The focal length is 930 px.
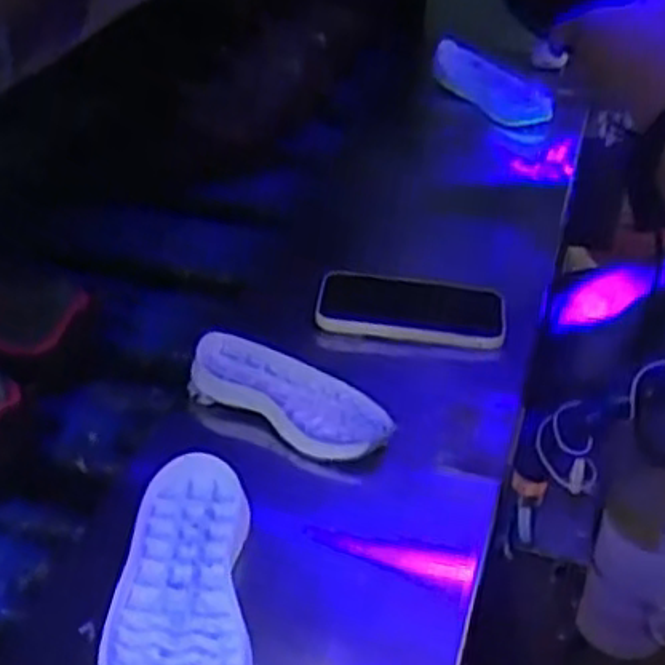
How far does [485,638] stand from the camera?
0.68 m

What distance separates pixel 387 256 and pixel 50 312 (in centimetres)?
40.1

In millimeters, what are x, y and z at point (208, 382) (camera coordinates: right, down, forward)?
(-91, 37, 673)

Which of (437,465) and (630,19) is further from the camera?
(630,19)

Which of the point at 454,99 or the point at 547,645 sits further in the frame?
the point at 454,99

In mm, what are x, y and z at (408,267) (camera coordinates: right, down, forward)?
(81, -69, 1009)

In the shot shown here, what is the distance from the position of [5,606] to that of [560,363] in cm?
62.8

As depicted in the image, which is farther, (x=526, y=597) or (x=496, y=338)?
(x=496, y=338)

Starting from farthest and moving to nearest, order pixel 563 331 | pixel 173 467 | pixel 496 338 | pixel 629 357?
pixel 563 331, pixel 629 357, pixel 496 338, pixel 173 467

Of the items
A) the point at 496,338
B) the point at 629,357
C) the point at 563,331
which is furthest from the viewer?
the point at 563,331

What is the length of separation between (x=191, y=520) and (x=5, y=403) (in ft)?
0.53

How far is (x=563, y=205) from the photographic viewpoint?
101.8cm

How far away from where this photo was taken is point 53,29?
1.09 m

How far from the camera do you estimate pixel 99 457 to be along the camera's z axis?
0.69 m

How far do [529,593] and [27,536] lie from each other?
1.168ft

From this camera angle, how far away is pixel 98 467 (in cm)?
68.8

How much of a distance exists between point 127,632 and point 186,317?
36.6 centimetres

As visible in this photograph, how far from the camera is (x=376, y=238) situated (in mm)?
1006

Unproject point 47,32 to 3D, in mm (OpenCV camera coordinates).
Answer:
(-335, -351, 1101)

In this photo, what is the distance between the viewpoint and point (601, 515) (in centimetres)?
64.6

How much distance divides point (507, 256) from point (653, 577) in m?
0.43

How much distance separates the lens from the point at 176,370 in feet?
2.62

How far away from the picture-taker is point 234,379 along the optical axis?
676 millimetres
